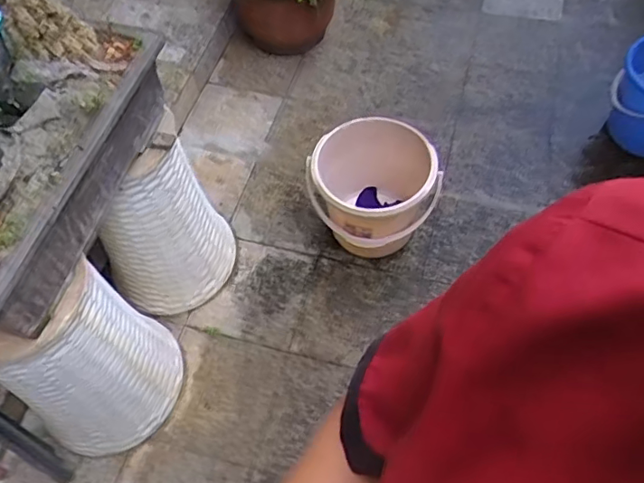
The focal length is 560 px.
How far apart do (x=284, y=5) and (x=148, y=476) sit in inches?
60.82

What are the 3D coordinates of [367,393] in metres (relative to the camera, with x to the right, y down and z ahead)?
(0.031, 0.103, 0.384)

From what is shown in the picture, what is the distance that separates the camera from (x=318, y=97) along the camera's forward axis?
2111 millimetres

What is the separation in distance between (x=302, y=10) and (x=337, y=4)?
22.6 cm

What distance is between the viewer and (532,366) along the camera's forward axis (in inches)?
8.86

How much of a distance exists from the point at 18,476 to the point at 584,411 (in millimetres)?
1522

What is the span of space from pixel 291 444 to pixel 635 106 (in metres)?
1.429

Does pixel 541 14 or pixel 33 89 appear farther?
pixel 541 14

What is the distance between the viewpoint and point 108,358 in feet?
3.862

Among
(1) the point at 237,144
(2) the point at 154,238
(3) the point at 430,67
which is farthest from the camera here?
(3) the point at 430,67

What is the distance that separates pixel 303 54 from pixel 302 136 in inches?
17.47

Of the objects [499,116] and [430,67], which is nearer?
[499,116]

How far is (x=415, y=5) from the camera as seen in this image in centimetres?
257.1

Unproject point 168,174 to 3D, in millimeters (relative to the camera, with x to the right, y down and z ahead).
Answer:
(-346, -152, 1273)

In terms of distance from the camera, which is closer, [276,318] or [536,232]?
[536,232]

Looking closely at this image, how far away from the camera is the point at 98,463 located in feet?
4.570

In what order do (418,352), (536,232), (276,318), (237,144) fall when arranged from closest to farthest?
(536,232) → (418,352) → (276,318) → (237,144)

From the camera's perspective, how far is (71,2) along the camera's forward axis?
2.298m

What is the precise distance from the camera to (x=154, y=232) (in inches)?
53.87

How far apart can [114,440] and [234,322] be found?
0.426m

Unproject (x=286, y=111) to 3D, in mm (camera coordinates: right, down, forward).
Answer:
(-131, -475, 2066)

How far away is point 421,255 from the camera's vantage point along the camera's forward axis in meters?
1.698

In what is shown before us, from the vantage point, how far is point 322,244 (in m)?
1.722
